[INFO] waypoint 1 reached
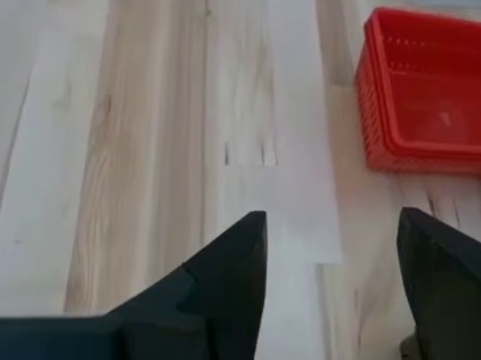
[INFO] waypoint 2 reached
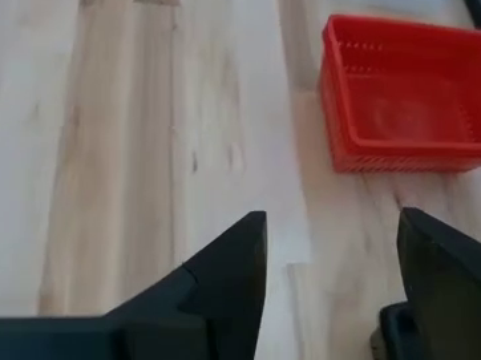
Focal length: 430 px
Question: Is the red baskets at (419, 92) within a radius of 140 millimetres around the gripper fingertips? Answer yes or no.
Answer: No

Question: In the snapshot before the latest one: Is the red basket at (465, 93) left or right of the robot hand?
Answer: Right

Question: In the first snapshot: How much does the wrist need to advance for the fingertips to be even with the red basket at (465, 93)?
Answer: 283 millimetres

